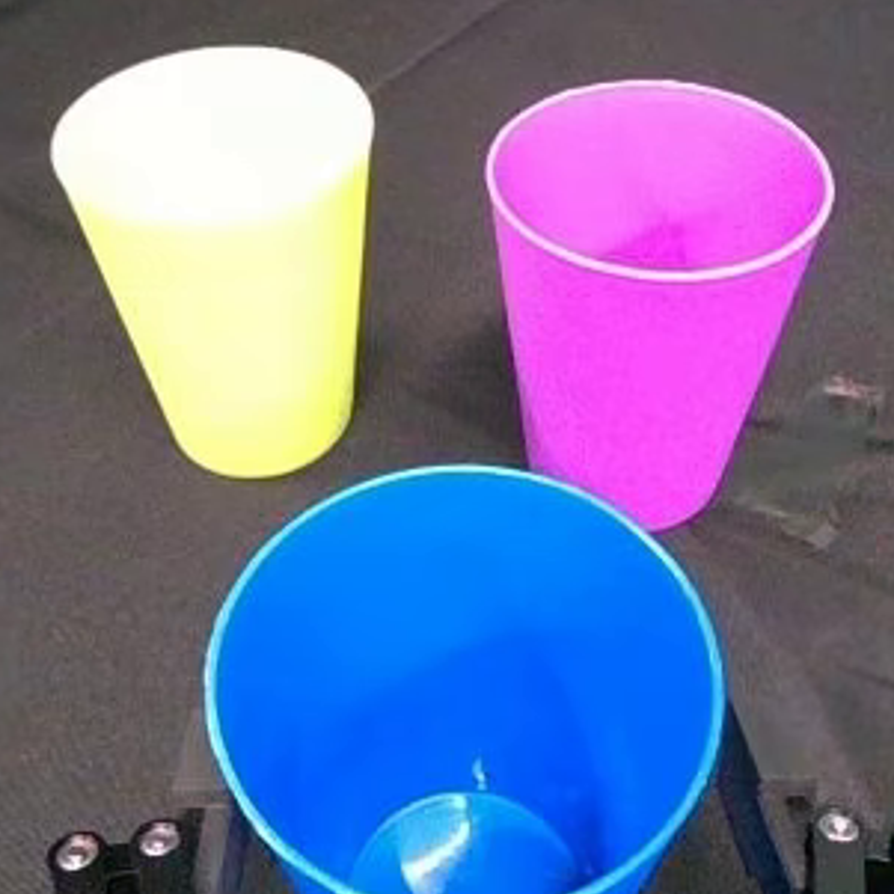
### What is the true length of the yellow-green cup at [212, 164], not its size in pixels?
It's 92 mm long.

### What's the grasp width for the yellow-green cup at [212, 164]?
Close to 55 mm.

